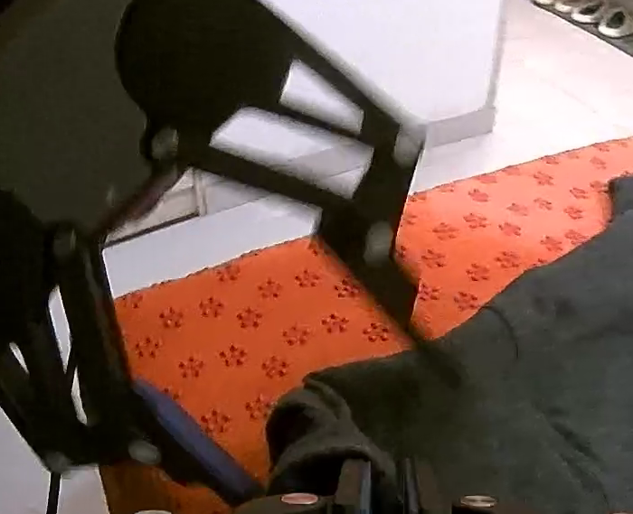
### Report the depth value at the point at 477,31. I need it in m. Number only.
1.70

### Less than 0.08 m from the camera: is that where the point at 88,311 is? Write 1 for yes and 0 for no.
0

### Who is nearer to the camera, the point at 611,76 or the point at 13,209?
point at 13,209

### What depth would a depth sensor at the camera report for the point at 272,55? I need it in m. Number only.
0.17

